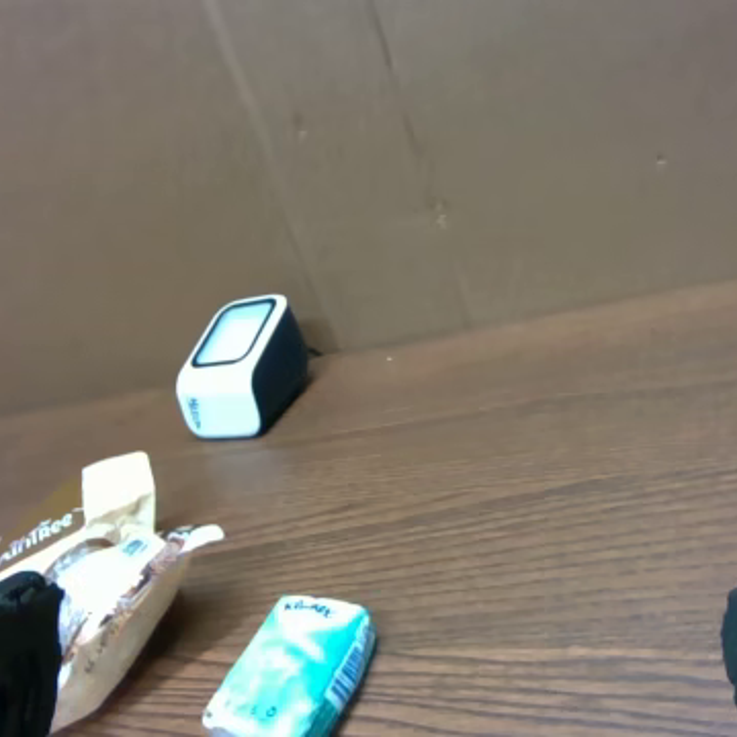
Should a centred tool travel towards or away from the left side of the frame to grab the scanner near (240,369)?
Answer: towards
Should someone behind the camera, looking the same way, grab the scanner near (240,369) with their right or left hand to avoid reaching across their body?
Answer: left
